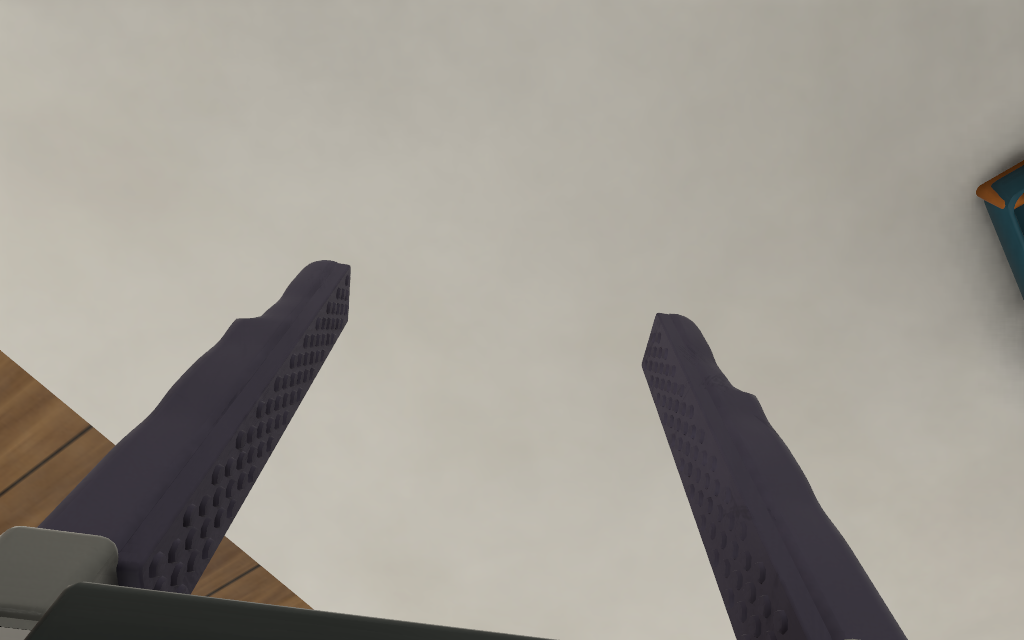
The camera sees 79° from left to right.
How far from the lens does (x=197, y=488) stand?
8.5 cm

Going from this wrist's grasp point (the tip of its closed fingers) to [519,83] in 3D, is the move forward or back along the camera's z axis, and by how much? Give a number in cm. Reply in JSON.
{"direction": "forward", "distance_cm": 17.1}

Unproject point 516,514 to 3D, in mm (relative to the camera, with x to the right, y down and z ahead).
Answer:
(3, 147, 473)

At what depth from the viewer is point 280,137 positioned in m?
0.354

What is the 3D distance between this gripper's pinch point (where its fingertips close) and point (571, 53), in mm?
220

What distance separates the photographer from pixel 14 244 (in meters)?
0.384

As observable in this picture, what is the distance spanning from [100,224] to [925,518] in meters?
0.604

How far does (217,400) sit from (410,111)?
278mm

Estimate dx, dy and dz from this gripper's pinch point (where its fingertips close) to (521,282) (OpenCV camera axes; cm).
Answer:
(0.9, -2.2, 22.2)

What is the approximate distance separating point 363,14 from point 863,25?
0.261 meters

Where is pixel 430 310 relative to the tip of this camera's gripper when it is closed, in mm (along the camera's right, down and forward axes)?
(-49, -5, 231)

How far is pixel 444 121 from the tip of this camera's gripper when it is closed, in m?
0.214

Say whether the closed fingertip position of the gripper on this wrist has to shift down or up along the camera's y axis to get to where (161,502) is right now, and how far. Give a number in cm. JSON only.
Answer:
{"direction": "down", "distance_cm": 2.5}

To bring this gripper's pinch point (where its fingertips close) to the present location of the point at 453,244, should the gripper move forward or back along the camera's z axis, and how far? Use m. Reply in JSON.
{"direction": "forward", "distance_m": 0.212}

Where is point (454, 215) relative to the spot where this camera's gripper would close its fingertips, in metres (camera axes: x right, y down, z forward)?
(-0.031, -0.061, 0.204)

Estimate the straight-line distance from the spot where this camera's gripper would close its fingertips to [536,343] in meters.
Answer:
0.242

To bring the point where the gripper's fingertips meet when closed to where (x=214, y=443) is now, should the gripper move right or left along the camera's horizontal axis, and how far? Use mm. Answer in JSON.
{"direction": "left", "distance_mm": 41}

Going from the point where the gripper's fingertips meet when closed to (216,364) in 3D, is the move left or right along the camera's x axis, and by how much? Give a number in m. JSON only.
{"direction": "left", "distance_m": 0.049}

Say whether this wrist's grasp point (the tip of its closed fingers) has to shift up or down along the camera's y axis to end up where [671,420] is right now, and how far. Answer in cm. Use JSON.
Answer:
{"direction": "down", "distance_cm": 2.4}

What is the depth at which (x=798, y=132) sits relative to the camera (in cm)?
34.9
